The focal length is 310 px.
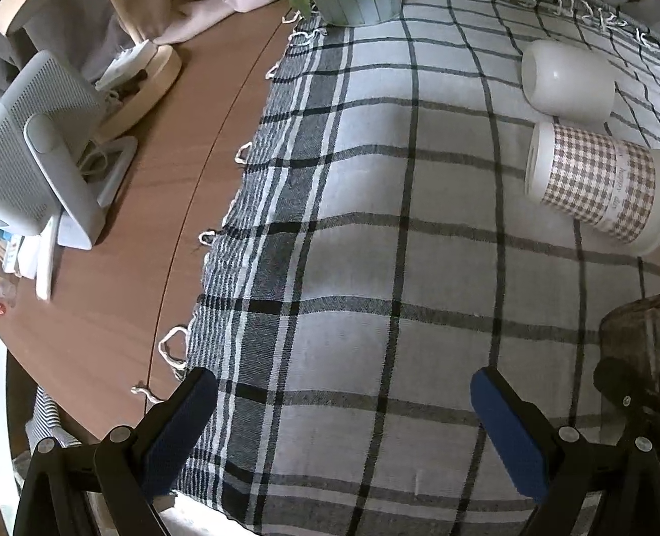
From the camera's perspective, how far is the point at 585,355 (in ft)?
0.437

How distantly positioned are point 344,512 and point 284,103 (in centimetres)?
30.7

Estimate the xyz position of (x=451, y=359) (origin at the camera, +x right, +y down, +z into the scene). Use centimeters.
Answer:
(6.6, 5.0, 15.5)

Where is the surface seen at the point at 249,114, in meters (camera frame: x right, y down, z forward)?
(-0.076, -0.143, 0.256)

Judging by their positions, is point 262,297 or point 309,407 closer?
point 309,407

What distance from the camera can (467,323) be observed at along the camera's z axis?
158mm

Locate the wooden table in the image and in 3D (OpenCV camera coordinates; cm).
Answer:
[171, 191], at (-14.5, -7.1, 25.1)

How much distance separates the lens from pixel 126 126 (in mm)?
302

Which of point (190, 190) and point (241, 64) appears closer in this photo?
point (190, 190)

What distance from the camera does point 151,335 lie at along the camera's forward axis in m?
0.210

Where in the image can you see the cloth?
[373,241]

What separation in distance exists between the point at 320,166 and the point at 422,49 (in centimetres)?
17.1

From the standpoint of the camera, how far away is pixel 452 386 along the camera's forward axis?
150 millimetres

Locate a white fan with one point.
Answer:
(29,166)

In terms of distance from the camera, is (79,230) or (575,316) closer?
(575,316)

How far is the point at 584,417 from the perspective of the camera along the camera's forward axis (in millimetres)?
121

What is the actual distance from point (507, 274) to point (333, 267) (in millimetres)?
105

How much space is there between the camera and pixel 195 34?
37.0 centimetres

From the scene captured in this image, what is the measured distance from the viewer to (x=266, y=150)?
0.748 ft

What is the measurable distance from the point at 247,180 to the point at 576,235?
0.237m
